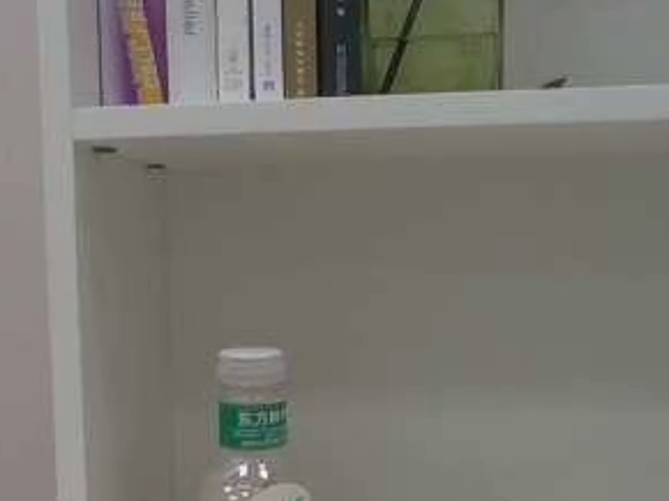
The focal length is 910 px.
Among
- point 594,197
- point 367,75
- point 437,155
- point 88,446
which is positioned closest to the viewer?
point 88,446

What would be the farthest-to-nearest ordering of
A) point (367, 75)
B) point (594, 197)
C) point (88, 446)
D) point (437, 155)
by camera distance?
point (594, 197) → point (437, 155) → point (367, 75) → point (88, 446)

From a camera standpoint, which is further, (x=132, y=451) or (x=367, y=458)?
(x=367, y=458)

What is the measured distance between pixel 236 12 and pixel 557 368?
0.381m

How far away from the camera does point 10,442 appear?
76.1 cm

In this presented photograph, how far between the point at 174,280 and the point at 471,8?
31.4 cm

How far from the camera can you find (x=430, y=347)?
740 millimetres

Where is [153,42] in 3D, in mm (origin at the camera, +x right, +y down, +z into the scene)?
(-112, -127, 561)

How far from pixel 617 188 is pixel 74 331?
44.0 cm

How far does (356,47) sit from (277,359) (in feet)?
0.625

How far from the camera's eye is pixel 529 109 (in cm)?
49.7

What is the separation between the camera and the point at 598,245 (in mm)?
735

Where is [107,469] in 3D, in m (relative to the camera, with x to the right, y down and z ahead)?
(-0.142, 0.137, 0.549)

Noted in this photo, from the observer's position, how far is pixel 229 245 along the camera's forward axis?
742 millimetres

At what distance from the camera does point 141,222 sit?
2.161 ft

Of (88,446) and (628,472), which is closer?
(88,446)

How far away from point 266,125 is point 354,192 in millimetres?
245

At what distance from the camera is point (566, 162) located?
0.733 meters

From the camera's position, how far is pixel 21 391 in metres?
0.759

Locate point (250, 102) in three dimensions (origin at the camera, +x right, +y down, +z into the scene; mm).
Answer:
(-47, -80, 501)

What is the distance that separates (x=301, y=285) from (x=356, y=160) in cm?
11.7

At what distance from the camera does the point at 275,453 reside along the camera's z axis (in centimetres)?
52.5

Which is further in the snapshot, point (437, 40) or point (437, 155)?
point (437, 155)
